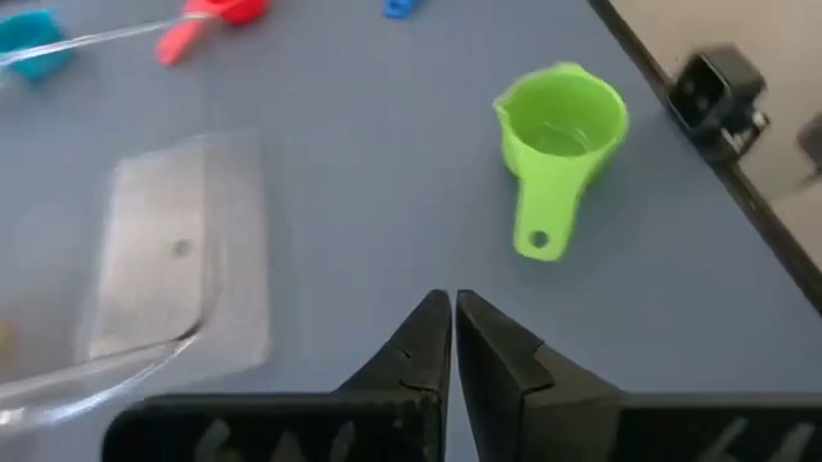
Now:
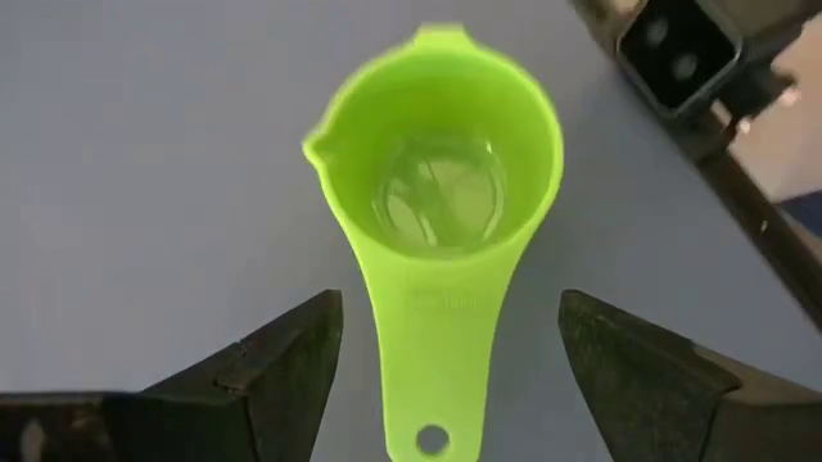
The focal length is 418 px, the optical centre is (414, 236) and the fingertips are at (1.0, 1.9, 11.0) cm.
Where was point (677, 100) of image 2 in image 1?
[696, 122]
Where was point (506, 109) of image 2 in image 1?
[594, 106]
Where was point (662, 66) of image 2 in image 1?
[690, 102]
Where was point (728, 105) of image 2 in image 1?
[729, 128]
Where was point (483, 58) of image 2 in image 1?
[589, 78]
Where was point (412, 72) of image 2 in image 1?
[551, 83]
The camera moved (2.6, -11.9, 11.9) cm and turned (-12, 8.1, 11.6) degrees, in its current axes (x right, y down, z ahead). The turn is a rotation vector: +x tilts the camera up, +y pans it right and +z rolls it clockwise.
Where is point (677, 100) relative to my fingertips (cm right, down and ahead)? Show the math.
Match in image 1: (696, 122)
Lens distortion: small
With the camera's turn undone = (696, 122) rotated by (12, -8.1, -11.6) degrees = (602, -17)
Shift in y = -17 - 100 = -117 px
Pixels from centre = -17 - 236 = -253 px
Depth = (focal length * move down - pixels from centre * move ahead) / shift = (418 * (-11.9) - (-253) * 11.9) / (-117) = (-4974.2 - (-3010.7)) / (-117) = -1963.5 / (-117) = 16.8 cm
Right of the camera = (x - centre x) * depth / focal length = (677 - 414) * 16.8 / 418 = 10.6 cm
Down from the camera = (y - centre y) * depth / focal length = (100 - 236) * 16.8 / 418 = -5.5 cm
Offset = (right, down, depth) - fingertips = (10.6, -5.5, 16.8) - (1.0, 1.9, 11.0) = (9.6, -7.4, 5.8) cm
Between the fingers? no
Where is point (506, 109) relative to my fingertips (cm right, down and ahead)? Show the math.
Match in image 1: (594, 106)
Lens distortion: small
With the camera's turn undone = (594, 106) rotated by (12, -8.1, -11.6) degrees = (502, -20)
Shift in y = -20 - 109 = -129 px
Pixels from centre = -20 - 236 = -256 px
Depth = (focal length * move down - pixels from centre * move ahead) / shift = (418 * (-11.9) - (-256) * 11.9) / (-129) = (-4974.2 - (-3046.4)) / (-129) = -1927.8 / (-129) = 14.9 cm
Right of the camera = (x - centre x) * depth / focal length = (506 - 414) * 14.9 / 418 = 3.3 cm
Down from the camera = (y - centre y) * depth / focal length = (109 - 236) * 14.9 / 418 = -4.5 cm
Offset = (right, down, depth) - fingertips = (3.3, -4.5, 14.9) - (1.0, 1.9, 11.0) = (2.3, -6.4, 3.9) cm
Between the fingers? no
